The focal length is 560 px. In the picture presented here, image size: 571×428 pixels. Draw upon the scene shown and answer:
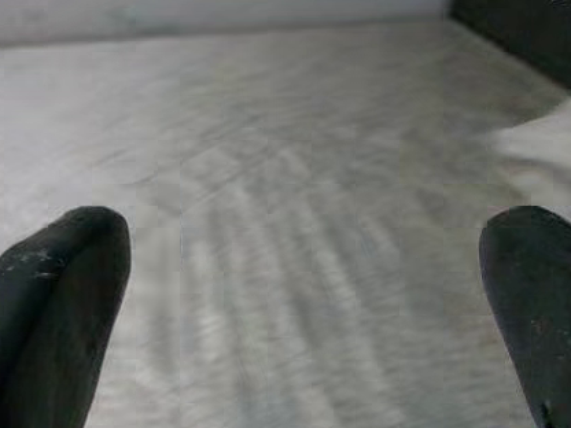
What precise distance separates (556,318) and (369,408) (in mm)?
449

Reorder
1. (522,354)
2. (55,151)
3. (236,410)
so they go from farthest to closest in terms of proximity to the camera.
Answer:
(55,151)
(236,410)
(522,354)

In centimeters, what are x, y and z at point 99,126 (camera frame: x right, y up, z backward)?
(-31.6, 14.8, -93.7)

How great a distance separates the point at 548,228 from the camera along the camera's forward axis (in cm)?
8.8

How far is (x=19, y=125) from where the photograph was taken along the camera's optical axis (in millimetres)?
943

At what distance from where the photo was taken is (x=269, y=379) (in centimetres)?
52.1

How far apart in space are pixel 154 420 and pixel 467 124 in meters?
0.710

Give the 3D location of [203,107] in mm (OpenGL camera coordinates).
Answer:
(-147, 191, -998)

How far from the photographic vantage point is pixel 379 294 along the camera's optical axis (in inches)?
24.26

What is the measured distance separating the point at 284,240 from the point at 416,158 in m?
0.285

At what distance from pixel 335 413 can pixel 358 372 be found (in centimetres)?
5.1

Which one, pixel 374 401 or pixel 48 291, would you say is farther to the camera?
pixel 374 401

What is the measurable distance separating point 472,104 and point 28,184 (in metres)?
0.757

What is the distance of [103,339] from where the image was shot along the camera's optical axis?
3.70 inches

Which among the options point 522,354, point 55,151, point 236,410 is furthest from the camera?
point 55,151

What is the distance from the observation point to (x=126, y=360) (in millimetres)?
539

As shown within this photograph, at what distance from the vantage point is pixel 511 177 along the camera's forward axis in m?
0.745

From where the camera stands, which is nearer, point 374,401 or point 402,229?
point 374,401

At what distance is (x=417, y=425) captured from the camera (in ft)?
1.583

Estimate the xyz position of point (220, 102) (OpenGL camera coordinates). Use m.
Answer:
(-0.120, 0.205, -1.020)

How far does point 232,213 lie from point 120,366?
0.268 meters

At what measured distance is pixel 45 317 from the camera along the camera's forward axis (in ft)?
0.223
